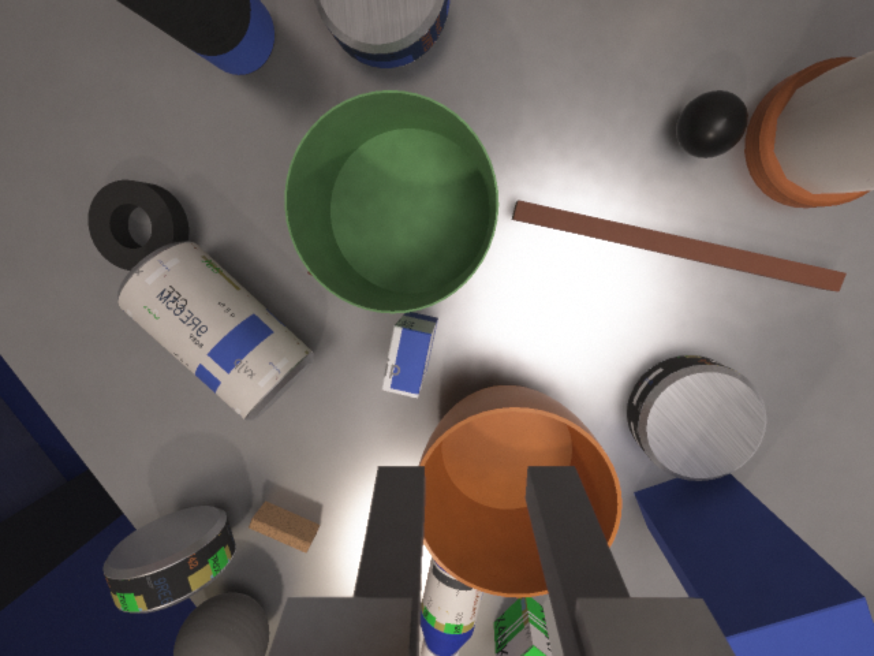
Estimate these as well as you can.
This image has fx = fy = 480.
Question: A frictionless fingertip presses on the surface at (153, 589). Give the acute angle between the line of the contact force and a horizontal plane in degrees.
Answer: 73°

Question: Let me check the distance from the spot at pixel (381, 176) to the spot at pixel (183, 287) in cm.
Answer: 15 cm

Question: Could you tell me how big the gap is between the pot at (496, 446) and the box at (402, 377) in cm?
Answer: 2 cm

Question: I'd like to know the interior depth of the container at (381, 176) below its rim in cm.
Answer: 8 cm

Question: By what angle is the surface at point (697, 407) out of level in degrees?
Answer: 0°

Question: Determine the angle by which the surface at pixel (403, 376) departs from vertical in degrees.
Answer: 90°

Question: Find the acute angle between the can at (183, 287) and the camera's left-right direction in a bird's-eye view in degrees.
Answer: 44°

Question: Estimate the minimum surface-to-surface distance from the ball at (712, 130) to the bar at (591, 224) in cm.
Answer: 5 cm

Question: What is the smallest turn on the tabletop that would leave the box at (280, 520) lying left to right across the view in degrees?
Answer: 24°

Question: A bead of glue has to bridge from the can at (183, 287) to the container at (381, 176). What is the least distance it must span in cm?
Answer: 6 cm

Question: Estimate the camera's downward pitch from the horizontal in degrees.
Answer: 78°

